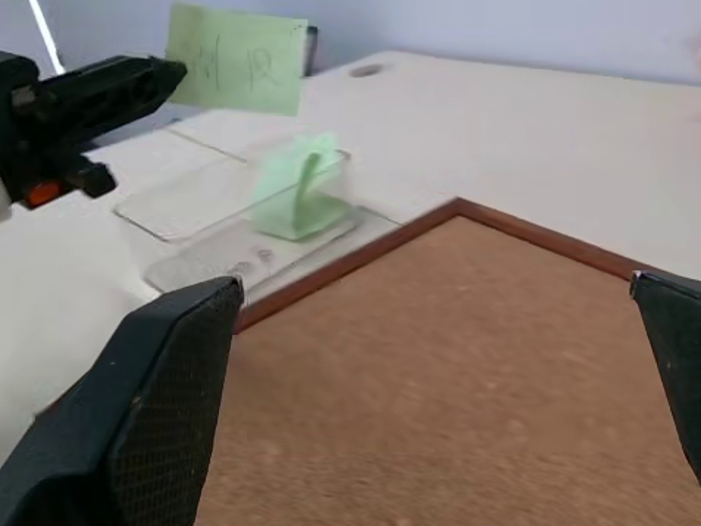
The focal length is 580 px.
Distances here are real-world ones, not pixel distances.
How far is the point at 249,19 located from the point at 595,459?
0.259 m

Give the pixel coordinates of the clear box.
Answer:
(234, 203)

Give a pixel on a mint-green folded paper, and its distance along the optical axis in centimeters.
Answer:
(297, 187), 41.6 centimeters

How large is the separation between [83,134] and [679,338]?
0.263 metres

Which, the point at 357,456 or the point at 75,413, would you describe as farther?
the point at 357,456

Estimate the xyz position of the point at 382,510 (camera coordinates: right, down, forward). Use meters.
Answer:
(0.012, 0.090, 0.213)

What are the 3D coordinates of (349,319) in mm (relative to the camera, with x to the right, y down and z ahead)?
(0, 31, 317)

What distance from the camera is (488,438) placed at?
23.1cm

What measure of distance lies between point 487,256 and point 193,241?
0.755 feet

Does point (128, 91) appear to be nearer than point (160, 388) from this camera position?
No

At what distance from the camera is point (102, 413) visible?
0.204 feet

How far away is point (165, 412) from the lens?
0.227ft

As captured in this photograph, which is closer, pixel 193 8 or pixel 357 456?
pixel 357 456

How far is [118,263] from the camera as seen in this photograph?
0.445m

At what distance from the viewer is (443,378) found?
0.265 meters

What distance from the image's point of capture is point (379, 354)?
287 mm

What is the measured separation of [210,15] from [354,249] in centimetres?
17.6

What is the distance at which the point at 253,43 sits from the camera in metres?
0.297

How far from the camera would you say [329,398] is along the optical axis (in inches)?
10.52
